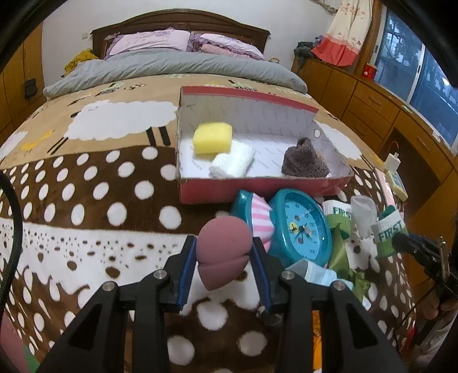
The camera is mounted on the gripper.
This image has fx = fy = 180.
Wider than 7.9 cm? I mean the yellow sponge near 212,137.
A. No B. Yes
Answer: A. No
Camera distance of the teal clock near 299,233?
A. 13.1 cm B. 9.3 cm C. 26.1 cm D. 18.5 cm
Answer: D. 18.5 cm
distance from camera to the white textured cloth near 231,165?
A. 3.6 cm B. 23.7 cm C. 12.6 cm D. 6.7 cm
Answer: B. 23.7 cm
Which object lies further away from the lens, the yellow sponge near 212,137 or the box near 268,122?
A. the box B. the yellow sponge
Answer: A. the box
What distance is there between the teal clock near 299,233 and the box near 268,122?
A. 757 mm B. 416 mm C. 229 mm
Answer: C. 229 mm
